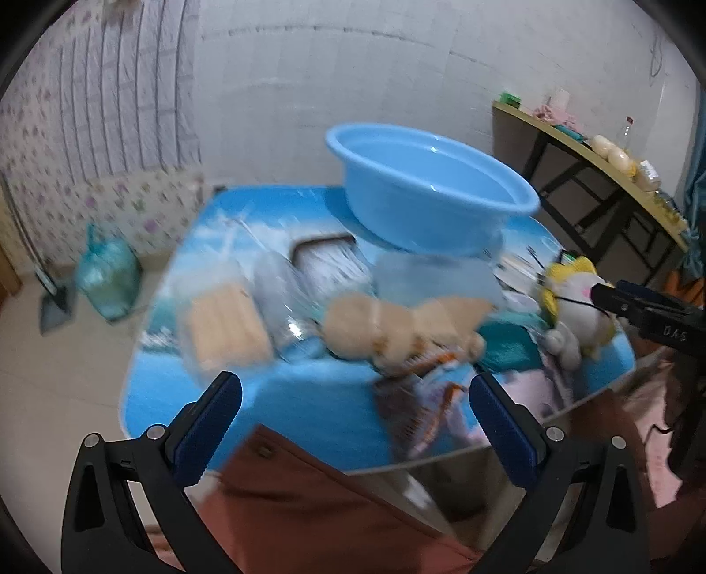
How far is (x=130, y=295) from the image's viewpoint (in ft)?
2.524

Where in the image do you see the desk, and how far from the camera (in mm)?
(309, 397), 167 mm

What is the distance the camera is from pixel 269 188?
357 mm

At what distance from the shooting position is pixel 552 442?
54 millimetres

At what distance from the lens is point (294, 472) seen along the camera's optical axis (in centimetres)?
12.5

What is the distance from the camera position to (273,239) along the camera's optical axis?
10.89 inches

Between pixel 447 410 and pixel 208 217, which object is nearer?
pixel 447 410

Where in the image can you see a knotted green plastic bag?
[108,276]

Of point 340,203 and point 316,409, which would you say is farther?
point 340,203

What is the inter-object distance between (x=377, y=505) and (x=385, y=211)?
236 millimetres

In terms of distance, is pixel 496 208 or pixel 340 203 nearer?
pixel 496 208

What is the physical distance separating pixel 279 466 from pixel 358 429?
5.4 centimetres

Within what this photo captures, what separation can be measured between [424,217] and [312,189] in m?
0.201

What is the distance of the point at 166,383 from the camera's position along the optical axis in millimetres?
154

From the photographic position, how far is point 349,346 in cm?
16.6

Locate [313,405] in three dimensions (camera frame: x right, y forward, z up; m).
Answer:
(-0.027, 0.164, -0.071)

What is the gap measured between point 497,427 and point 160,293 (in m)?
0.269

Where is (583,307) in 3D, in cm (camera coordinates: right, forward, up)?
(22.5, 19.5, -1.1)

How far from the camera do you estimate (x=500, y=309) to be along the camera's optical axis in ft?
0.697
